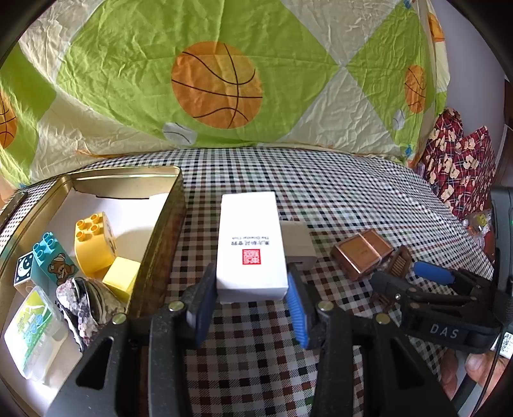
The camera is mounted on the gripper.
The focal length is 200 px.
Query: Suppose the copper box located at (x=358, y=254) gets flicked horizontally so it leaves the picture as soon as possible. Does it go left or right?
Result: right
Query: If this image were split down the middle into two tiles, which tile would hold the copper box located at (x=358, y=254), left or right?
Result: right
